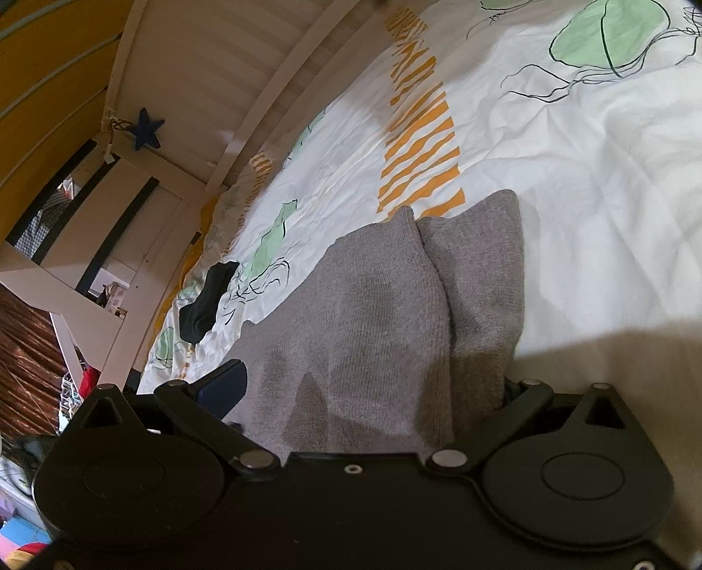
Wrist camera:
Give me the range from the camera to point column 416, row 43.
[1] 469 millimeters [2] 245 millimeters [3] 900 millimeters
1
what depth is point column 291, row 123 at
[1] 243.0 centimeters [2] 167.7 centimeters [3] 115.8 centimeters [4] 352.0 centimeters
3
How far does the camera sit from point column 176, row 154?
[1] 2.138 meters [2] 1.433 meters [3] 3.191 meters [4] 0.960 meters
2
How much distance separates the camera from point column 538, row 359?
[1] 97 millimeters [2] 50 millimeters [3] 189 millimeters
1
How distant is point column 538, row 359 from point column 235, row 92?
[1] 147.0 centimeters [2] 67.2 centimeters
1
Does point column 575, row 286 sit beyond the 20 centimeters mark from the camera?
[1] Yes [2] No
2
